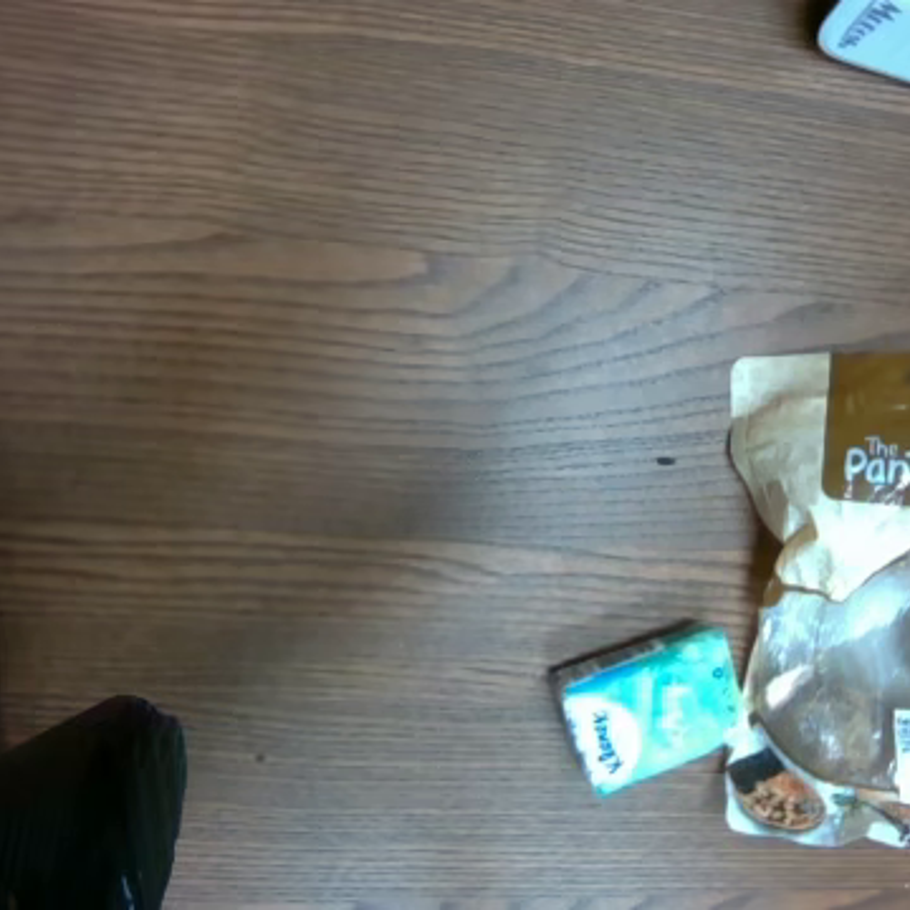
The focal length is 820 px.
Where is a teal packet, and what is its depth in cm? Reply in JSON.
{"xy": [648, 696], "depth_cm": 34.8}
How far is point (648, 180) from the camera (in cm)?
36.4
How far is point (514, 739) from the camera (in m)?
0.369
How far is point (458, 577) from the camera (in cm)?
36.0
